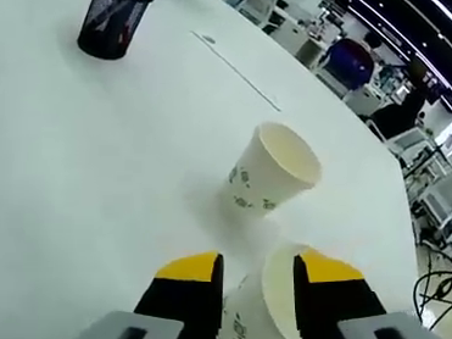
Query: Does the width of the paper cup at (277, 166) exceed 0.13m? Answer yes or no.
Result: no
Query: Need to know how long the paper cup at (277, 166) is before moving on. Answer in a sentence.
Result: The physical length of the paper cup at (277, 166) comes to roughly 0.090m.
